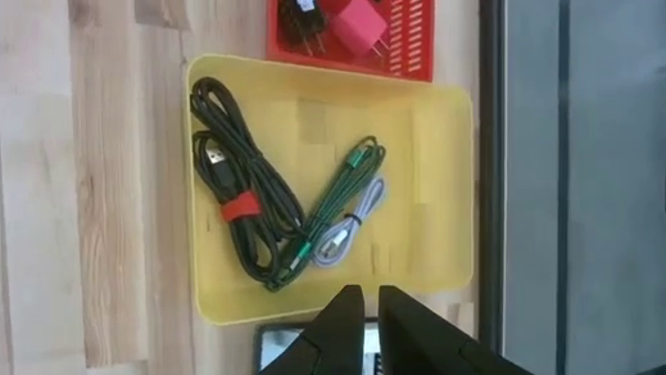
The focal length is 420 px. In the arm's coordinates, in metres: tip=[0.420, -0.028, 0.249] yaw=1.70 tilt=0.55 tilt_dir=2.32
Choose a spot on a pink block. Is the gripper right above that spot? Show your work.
Pink block: at (359, 25)
Spot straight below the gripper: (204, 236)
Error right in the picture ≈ 0.130 m
Error up in the picture ≈ 0.185 m
Picture right, in the arm's axes = (cos(yaw), sin(yaw)) = (cos(1.70), sin(1.70)) = (-0.129, 0.992)
Picture up, in the arm's axes = (-sin(yaw), cos(yaw)) = (-0.992, -0.129)
Move = error right × picture right + error up × picture up = 0.130 × (-0.129, 0.992) + 0.185 × (-0.992, -0.129) = (-0.200, 0.105) m
Target = tip + move = (0.420, -0.028) + (-0.200, 0.105) = (0.220, 0.077) m
Distance to move = √((-0.200)² + 0.105²) = 0.226 m
Lined up (within 0.02 m)? 0.226 ≥ 0.02, so no
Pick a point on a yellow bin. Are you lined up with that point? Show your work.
Yellow bin: at (311, 108)
Spot straight below the gripper: (204, 236)
Error right in the picture ≈ 0.096 m
Error up in the picture ≈ 0.115 m
Picture right, in the arm's axes = (cos(yaw), sin(yaw)) = (cos(1.70), sin(1.70)) = (-0.129, 0.992)
Picture up, in the arm's axes = (-sin(yaw), cos(yaw)) = (-0.992, -0.129)
Move = error right × picture right + error up × picture up = 0.096 × (-0.129, 0.992) + 0.115 × (-0.992, -0.129) = (-0.126, 0.080) m
Target = tip + move = (0.420, -0.028) + (-0.126, 0.080) = (0.294, 0.052) m
Distance to move = √((-0.126)² + 0.080²) = 0.149 m
Lined up (within 0.02 m)? 0.149 ≥ 0.02, so no
